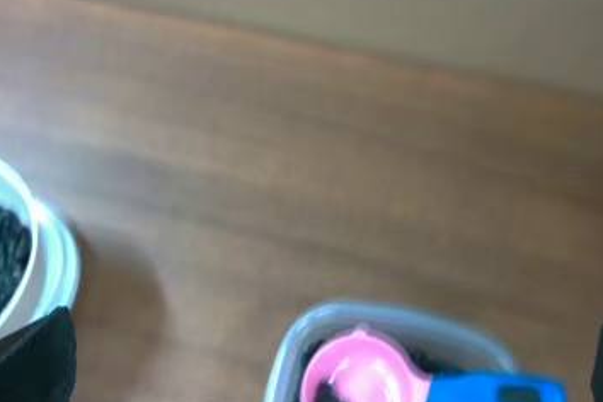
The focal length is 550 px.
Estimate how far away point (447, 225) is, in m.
0.492
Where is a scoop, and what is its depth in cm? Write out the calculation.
Position in the image: (361, 363)
Opposite edges: (302, 389), (562, 389)
Apparent size = 562 - 302 = 260 px
Physical size ~ 16.4 cm
Depth = focal length * physical size / apparent size = 550 * 16.4 / 260 = 34.7 cm
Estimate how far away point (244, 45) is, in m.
0.594
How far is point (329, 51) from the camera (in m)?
0.597
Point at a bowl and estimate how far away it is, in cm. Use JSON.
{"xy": [460, 346], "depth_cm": 36.9}
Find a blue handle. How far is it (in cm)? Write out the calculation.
Position in the image: (503, 397)
Opposite edges: (430, 393), (566, 400)
Apparent size = sqrt((566 - 430)**2 + (400 - 393)**2) = 136 px
Physical size ~ 8.2 cm
Depth = focal length * physical size / apparent size = 550 * 8.2 / 136 = 33.2 cm
